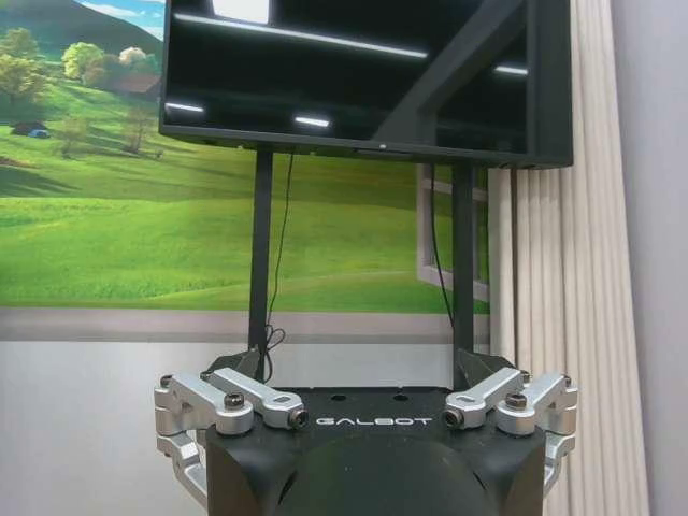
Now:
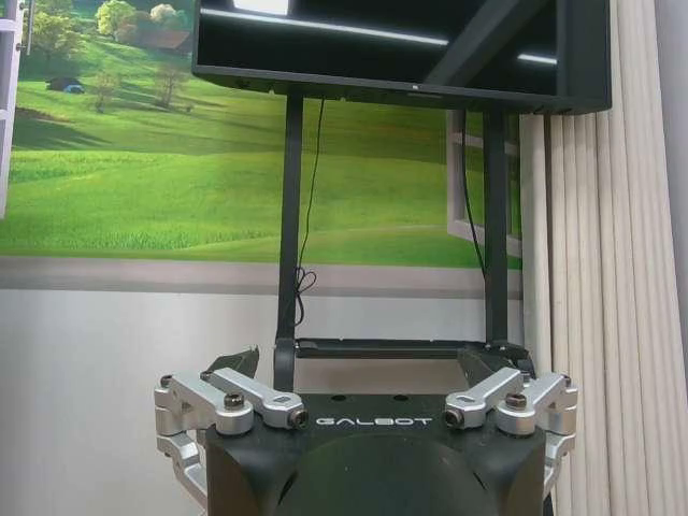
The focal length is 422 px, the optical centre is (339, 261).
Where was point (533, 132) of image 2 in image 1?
[500, 184]
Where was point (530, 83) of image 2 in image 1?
[495, 141]
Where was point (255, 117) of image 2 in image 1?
[226, 163]
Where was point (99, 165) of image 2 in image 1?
[66, 212]
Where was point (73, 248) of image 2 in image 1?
[39, 298]
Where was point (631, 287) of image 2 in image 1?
[591, 336]
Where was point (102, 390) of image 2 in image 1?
[68, 443]
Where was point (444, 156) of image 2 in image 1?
[414, 202]
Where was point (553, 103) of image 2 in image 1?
[518, 160]
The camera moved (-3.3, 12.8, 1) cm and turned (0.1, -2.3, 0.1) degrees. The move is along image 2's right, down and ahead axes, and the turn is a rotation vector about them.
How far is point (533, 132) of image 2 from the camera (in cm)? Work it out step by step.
Same point in image 1: (500, 184)
Lens distortion: small
Corrected for the turn = (500, 184) rotated by (-0.1, 2.3, -0.1) degrees = (520, 183)
Shift in y = 183 − 132 = 51 px
Pixels from centre = 183 − 261 = -78 px
Depth = (focal length × move down − pixels from centre × move ahead) ÷ shift = (422 × 12.8 − (-78) × 1) ÷ 51 = (5401.6 − (-78)) ÷ 51 = 5479.6 ÷ 51 = 107.4 cm
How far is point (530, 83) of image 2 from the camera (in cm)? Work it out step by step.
Same point in image 1: (495, 141)
Lens distortion: small
Corrected for the turn = (495, 141) rotated by (-0.1, 2.3, -0.1) degrees = (514, 140)
Shift in y = 140 − 83 = 57 px
Pixels from centre = 140 − 261 = -121 px
Depth = (focal length × move down − pixels from centre × move ahead) ÷ shift = (422 × 12.8 − (-121) × 1) ÷ 57 = (5401.6 − (-121)) ÷ 57 = 5522.6 ÷ 57 = 96.9 cm
